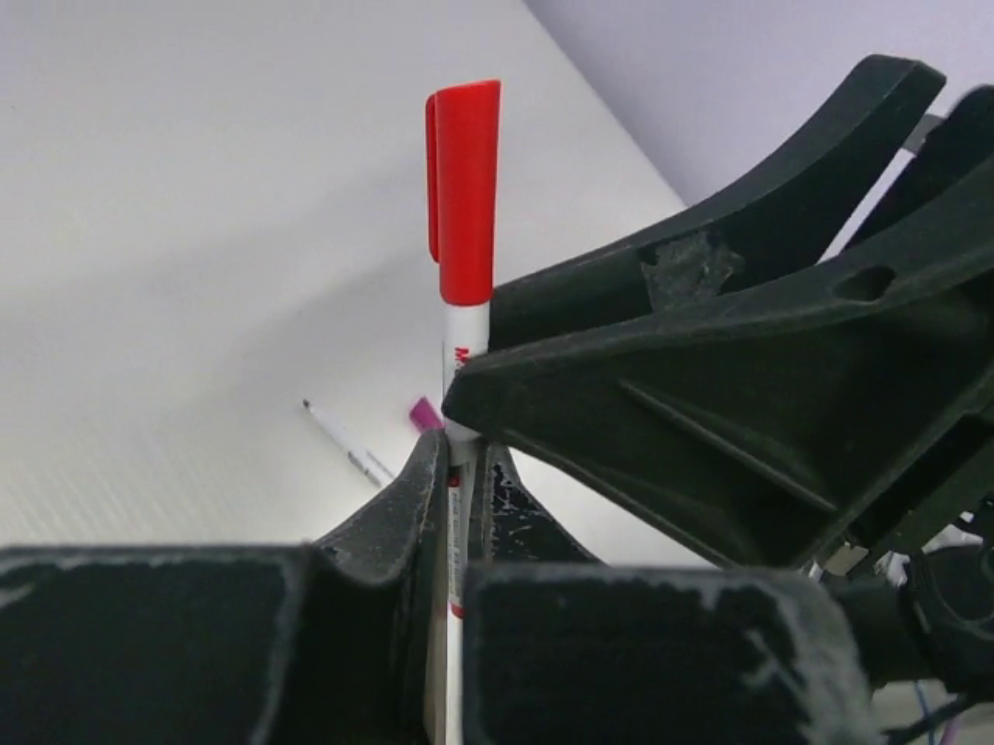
Input: I'm curious how long the red cap near (463, 109) is.
Output: 40 mm
Input: gripper aperture needed for the red cap near (463, 109)?
Output: 10 mm
